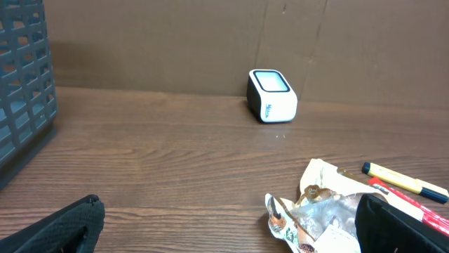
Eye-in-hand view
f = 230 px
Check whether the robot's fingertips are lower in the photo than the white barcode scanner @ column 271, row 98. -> yes
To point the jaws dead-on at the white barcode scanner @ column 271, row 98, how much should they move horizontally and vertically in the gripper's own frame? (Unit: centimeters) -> 9.7 to the right and 8.6 down
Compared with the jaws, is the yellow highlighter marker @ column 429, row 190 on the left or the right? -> right
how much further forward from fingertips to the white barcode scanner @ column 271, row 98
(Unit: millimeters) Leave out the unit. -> 394
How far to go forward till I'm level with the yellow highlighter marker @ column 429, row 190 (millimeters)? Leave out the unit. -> 201
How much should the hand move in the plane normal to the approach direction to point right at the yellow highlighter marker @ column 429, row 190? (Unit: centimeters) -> 31.6 to the right and 17.0 down
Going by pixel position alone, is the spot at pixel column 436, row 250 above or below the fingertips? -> below
